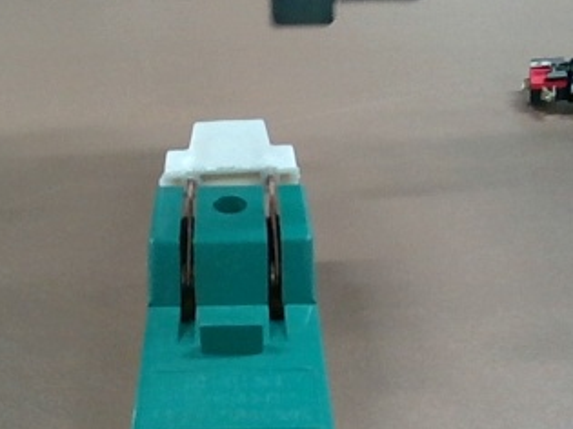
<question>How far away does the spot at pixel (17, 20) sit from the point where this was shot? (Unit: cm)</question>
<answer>Around 46.6 centimetres.</answer>
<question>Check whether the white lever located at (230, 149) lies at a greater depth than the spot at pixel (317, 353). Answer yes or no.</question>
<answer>Yes.</answer>
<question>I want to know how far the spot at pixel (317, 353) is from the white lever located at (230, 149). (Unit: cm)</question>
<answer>Around 7.3 centimetres.</answer>
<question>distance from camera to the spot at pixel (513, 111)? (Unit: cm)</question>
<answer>Around 35.9 centimetres.</answer>
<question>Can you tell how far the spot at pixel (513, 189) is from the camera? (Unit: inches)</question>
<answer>Around 11.5 inches.</answer>
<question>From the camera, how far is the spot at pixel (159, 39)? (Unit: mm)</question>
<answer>Around 440 millimetres.</answer>
